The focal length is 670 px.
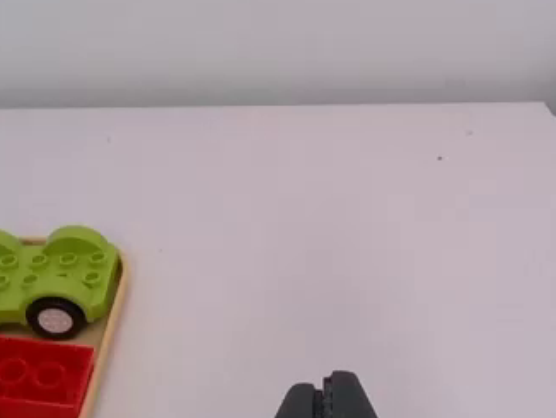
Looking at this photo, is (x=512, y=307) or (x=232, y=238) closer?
(x=512, y=307)

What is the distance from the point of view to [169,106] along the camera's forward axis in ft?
1.961

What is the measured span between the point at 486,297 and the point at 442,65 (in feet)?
0.867

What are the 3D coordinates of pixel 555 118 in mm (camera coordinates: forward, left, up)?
(537, -231, 75)

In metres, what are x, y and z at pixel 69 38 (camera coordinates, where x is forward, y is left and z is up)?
(0.563, 0.175, 0.144)

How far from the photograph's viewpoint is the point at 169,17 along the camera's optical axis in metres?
0.550

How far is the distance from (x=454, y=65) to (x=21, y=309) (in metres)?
0.401

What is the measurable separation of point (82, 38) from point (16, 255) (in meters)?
0.254

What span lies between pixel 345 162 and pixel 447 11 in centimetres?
16.7

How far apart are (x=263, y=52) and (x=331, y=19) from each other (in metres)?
0.065

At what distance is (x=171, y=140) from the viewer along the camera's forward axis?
0.525 m

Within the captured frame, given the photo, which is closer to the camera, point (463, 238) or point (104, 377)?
point (104, 377)

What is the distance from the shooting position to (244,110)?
562 mm

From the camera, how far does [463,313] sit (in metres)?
0.364

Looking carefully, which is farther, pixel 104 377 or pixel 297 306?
pixel 297 306

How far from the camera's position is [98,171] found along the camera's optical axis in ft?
1.615

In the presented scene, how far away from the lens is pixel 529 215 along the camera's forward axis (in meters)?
0.433

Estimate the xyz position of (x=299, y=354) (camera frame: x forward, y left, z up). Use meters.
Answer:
(0.346, -0.011, -0.074)

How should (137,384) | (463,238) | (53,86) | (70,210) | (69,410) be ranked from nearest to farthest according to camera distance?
(69,410) → (137,384) → (463,238) → (70,210) → (53,86)

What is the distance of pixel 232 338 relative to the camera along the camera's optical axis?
357 mm

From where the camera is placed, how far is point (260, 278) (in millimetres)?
392

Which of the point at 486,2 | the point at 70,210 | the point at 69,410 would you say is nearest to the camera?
the point at 69,410

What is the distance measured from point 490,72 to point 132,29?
311mm
